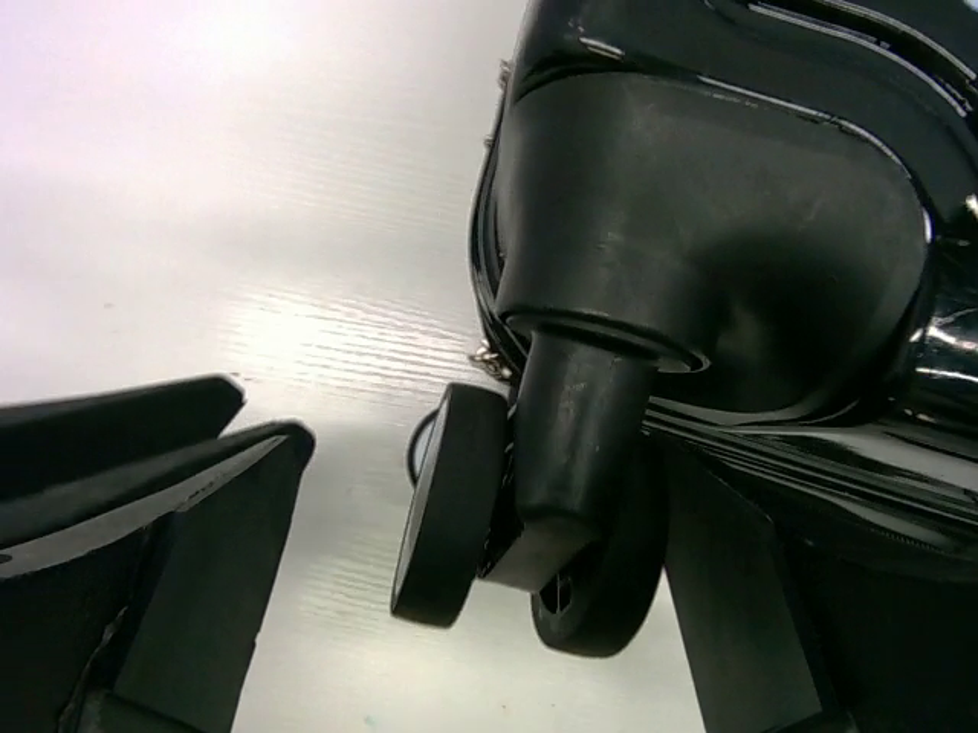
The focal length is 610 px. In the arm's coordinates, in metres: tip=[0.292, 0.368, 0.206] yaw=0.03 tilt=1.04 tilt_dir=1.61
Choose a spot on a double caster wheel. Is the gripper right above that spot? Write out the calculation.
Double caster wheel: pixel (453, 504)
Where the gripper would land: (470, 448)
Gap right in the image ~ -0.002 m
Gap up in the image ~ -0.013 m
Image right, in the arm's axes = (cos(yaw), sin(yaw)) = (cos(0.03), sin(0.03)) = (1.000, 0.030)
Image up, in the arm's axes = (-sin(yaw), cos(yaw)) = (-0.030, 1.000)
Move = gap right * image right + gap up * image up = -0.002 * (1.000, 0.030) + (-0.013) * (-0.030, 1.000) = (-0.002, -0.013) m
Target = tip + move = (0.292, 0.368) + (-0.002, -0.013) = (0.290, 0.355) m
Length of the move = sqrt((-0.002)**2 + (-0.013)**2) = 0.013 m
Lined up (within 0.02 m)? 0.013 < 0.02, so yes
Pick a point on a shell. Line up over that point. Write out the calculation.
Shell: pixel (720, 199)
Where the gripper would land: (470, 448)
Gap right in the image ~ 0.047 m
Gap up in the image ~ 0.041 m
Image right, in the arm's axes = (cos(yaw), sin(yaw)) = (cos(0.03), sin(0.03)) = (1.000, 0.030)
Image up, in the arm's axes = (-sin(yaw), cos(yaw)) = (-0.030, 1.000)
Move = gap right * image right + gap up * image up = 0.047 * (1.000, 0.030) + 0.041 * (-0.030, 1.000) = (0.046, 0.042) m
Target = tip + move = (0.292, 0.368) + (0.046, 0.042) = (0.338, 0.410) m
Length of the move = sqrt(0.046**2 + 0.042**2) = 0.062 m
Already lined up (within 0.02 m)? 0.062 >= 0.02, so no
